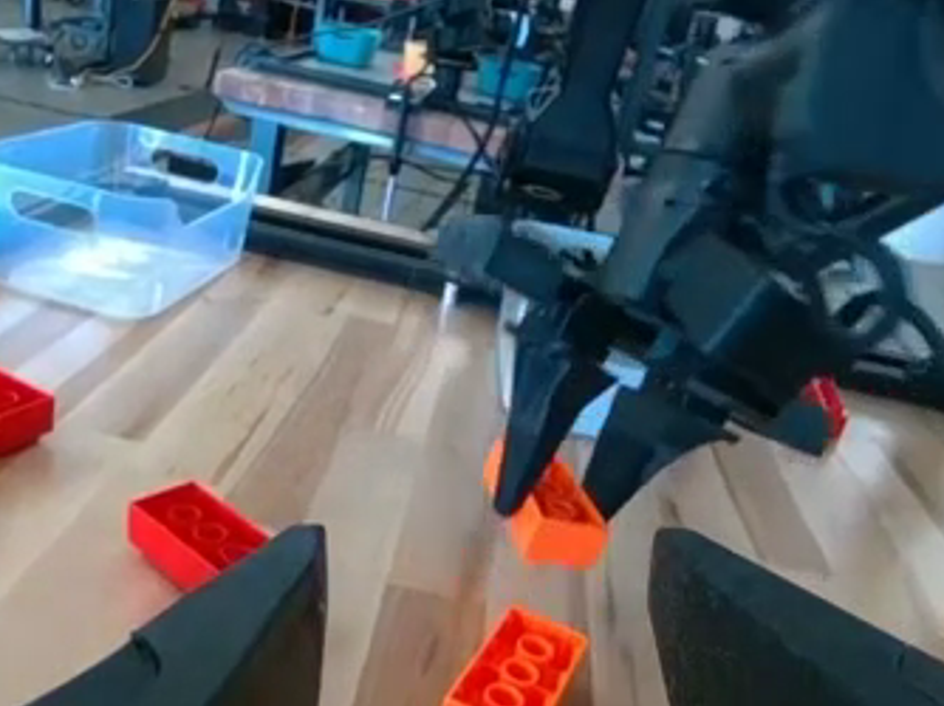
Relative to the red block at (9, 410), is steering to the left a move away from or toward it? toward
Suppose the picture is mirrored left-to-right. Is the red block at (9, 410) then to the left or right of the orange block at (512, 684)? right
